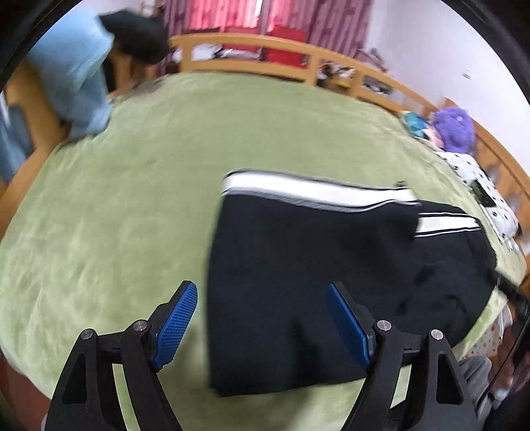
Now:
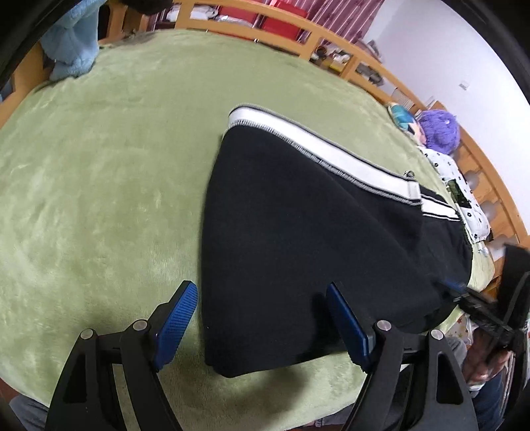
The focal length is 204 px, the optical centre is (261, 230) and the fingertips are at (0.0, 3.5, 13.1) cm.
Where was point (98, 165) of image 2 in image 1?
[126, 232]
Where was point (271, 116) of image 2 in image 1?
[260, 174]
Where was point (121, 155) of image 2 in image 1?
[144, 222]
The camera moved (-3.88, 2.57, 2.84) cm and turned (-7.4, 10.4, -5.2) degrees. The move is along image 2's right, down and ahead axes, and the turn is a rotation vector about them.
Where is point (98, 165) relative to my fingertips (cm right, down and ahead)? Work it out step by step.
Same point in image 1: (126, 232)
Lens distortion: too large to triangulate
Depth by eye ~ 15.0 cm
Right of the camera ~ -16.6 cm
Down from the camera ~ -6.6 cm
From the fingertips = (right, down, depth) - fingertips = (-16.6, -6.6, 15.0) - (0.0, 3.5, 13.1) = (-16.6, -10.1, 1.9) cm
Between the fingers? no
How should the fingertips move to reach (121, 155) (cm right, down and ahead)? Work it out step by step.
Same point in image 1: (144, 222)
Lens distortion: too large to triangulate
Depth by eye ~ 16.5 cm
Right of the camera ~ -14.7 cm
Down from the camera ~ -7.8 cm
From the fingertips = (right, down, depth) - fingertips = (-14.7, -7.8, 16.5) - (0.0, 3.5, 13.1) = (-14.7, -11.3, 3.4) cm
Between the fingers? no
